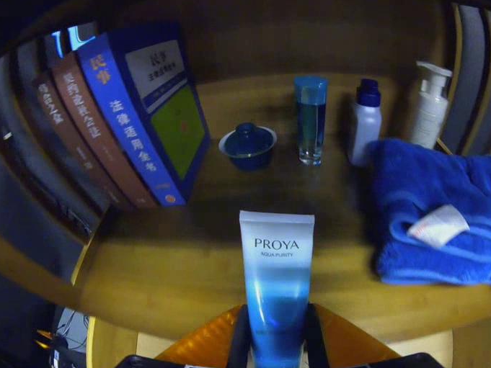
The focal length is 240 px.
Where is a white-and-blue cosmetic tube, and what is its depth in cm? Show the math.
Pixel: (275, 264)
Edge pixels: (246, 296), (308, 300)
Span in pixels = sqrt((308 - 246)**2 + (300 - 296)**2) = 62 px
Real span ~ 3.3 cm
Distance = focal length * real span / span in pixels = 240 * 3.3 / 62 = 12.8 cm
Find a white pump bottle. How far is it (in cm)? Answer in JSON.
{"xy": [430, 104], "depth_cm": 19.7}
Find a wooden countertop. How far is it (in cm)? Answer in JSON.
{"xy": [159, 264], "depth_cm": 21.3}
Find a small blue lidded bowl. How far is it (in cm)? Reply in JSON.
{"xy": [247, 144], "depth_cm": 25.1}
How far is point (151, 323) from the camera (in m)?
0.17
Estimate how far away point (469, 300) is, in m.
0.15
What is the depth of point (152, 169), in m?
0.21
